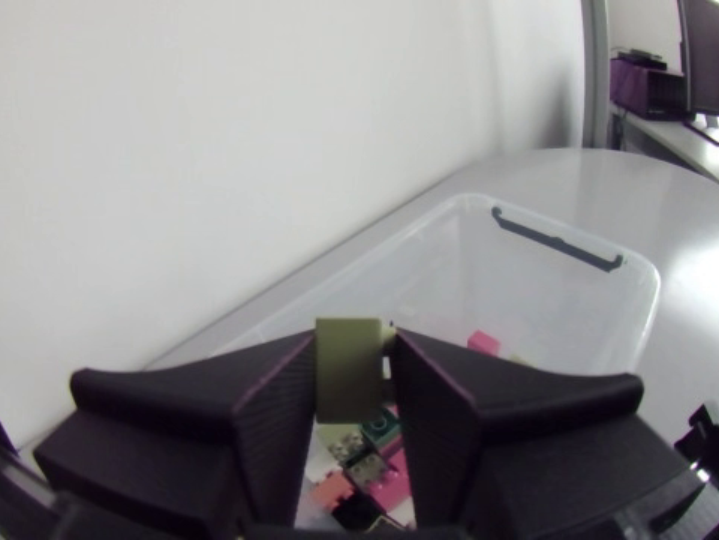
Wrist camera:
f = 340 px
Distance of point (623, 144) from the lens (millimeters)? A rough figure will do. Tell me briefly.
Point (623, 144) sits about 1020 millimetres away.

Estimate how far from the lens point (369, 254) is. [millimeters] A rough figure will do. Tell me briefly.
Approximately 248 millimetres.

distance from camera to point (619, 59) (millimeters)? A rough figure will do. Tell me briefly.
Somewhere near 814 millimetres.

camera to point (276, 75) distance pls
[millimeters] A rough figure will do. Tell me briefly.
The depth is 400 millimetres.

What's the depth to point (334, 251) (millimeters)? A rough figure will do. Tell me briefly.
572 millimetres.

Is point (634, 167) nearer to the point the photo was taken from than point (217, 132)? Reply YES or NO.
NO

